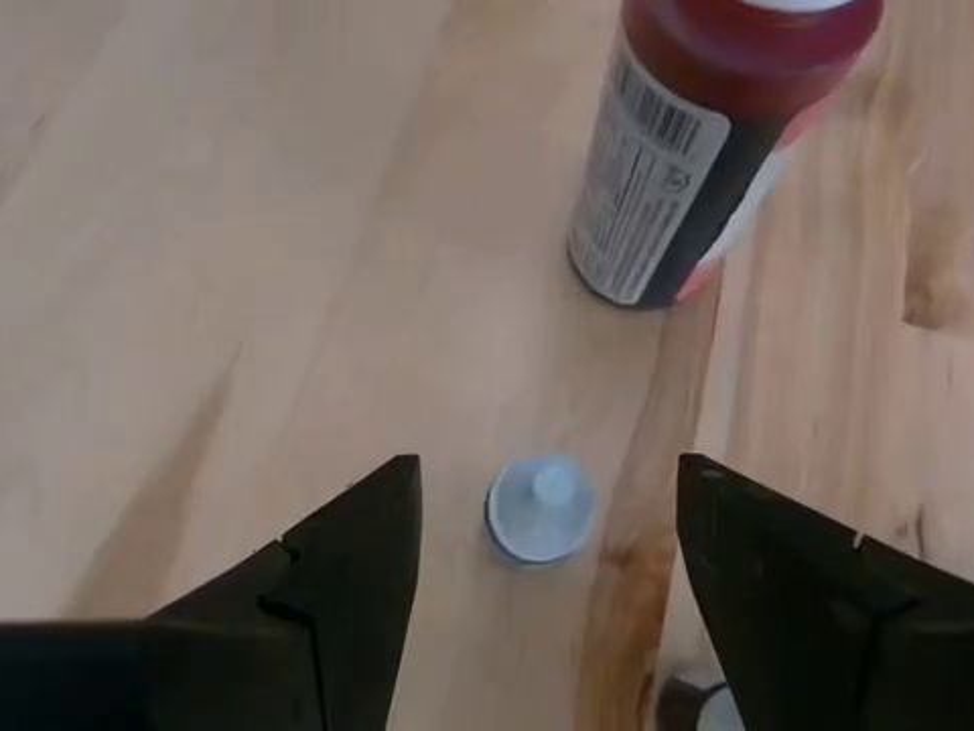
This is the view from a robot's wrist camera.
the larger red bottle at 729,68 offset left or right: Right: 2 centimeters
